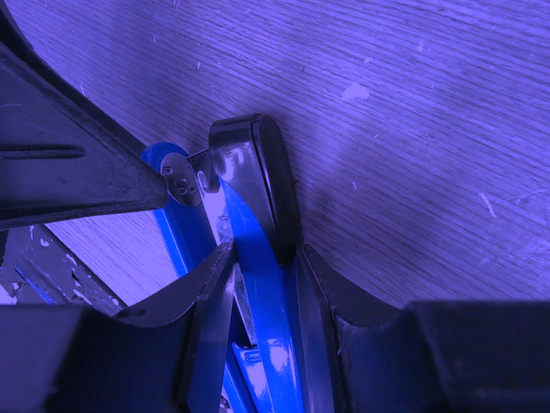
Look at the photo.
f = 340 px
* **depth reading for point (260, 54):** 15.2 centimetres
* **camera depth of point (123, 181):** 12.9 centimetres
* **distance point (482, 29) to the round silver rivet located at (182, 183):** 13.0 centimetres
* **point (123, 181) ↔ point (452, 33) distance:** 13.0 centimetres
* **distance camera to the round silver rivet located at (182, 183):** 15.8 centimetres
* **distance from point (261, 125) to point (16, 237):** 29.1 centimetres
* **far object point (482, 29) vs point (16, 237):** Point (16, 237)
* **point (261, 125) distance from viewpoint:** 13.3 centimetres
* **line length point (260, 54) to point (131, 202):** 8.7 centimetres
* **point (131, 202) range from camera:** 13.2 centimetres
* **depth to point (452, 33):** 11.5 centimetres
